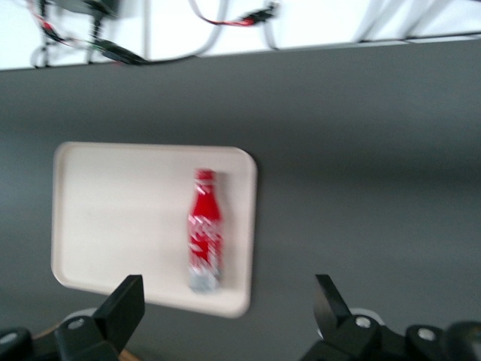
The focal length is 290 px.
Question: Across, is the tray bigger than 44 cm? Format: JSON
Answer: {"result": false}

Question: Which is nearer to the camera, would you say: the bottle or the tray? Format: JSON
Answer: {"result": "bottle"}

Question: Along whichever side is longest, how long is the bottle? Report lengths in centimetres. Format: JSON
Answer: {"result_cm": 19.4}

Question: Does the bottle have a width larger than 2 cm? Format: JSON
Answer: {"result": true}

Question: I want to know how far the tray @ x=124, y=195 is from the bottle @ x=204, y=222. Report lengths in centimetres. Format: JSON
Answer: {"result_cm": 17.4}

